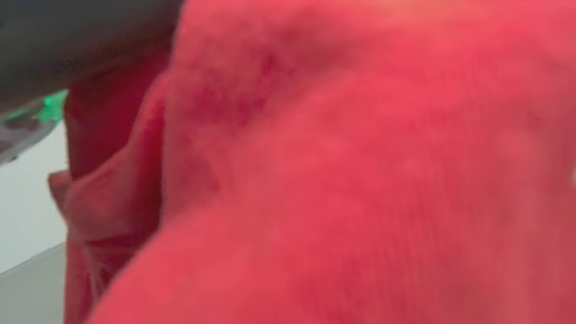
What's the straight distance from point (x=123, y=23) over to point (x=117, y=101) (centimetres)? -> 1.5
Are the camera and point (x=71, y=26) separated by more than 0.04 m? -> yep
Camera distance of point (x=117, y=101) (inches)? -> 2.9
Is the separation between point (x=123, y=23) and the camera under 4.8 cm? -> nope
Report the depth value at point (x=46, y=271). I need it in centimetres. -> 87.7
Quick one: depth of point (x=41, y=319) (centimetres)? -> 78.6
